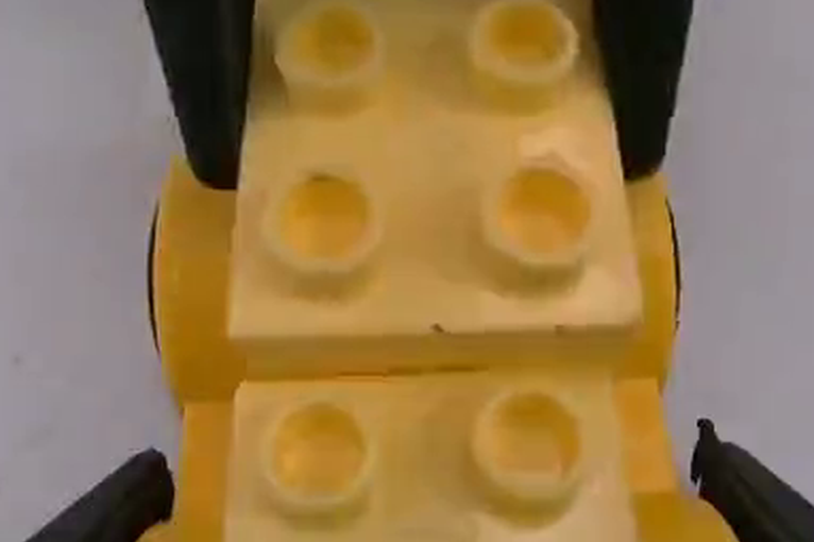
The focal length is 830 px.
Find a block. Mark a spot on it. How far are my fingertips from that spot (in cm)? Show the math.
Where the fingertips would meet: at (438, 494), depth ≈ 9.5 cm
Block: at (432, 536), depth ≈ 6.4 cm
Forward = object depth - fingertip depth = 6.4 - 9.5 = -3.1 cm
Right of the fingertips ≈ -0.1 cm
Down from the fingertips ≈ -0.8 cm
Total distance = sqrt(forward^2 + right^2 + down^2) = sqrt((-3.1)^2 + (-0.1)^2 + (-0.8)^2) = 3.2 cm
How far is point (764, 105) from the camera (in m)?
0.14
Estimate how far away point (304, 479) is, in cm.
6.8
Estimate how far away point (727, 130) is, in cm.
13.8
